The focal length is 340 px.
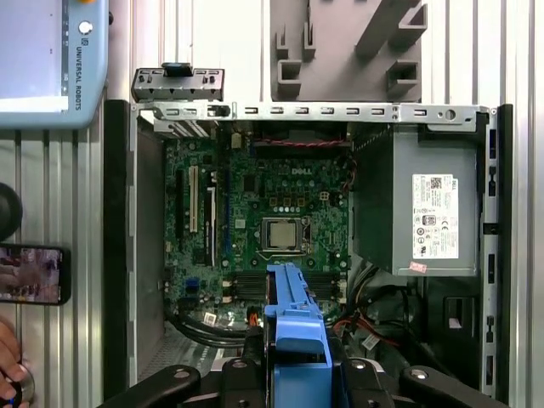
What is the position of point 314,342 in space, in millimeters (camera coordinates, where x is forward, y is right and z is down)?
(116, 14, 46)

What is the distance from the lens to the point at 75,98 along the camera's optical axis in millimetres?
419

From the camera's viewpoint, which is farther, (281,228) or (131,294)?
(281,228)

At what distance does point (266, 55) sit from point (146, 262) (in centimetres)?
31.6

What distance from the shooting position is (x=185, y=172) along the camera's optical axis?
44.2cm

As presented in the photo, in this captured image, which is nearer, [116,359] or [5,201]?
[116,359]

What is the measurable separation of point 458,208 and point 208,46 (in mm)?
376

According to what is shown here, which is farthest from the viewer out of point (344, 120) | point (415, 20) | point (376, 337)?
point (415, 20)

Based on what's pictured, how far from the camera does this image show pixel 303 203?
1.443 feet

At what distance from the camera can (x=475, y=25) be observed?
46.6 centimetres

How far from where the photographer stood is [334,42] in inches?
17.91

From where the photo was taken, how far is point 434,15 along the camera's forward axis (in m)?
0.465

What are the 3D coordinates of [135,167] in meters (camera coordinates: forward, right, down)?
(0.295, -0.120, -0.036)

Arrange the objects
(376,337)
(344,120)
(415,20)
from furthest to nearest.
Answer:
(415,20)
(376,337)
(344,120)

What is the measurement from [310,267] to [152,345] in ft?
0.708

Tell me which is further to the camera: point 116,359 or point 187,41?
point 187,41

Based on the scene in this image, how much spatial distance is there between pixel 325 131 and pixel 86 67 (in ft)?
1.055

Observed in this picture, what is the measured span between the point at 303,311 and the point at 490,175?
0.839ft

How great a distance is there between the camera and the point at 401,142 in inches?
12.09

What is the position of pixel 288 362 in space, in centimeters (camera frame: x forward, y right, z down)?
(11.8, 0.6, 5.4)

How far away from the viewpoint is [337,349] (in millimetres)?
124

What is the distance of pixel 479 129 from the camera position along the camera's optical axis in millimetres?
297

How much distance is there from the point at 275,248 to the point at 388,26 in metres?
0.294
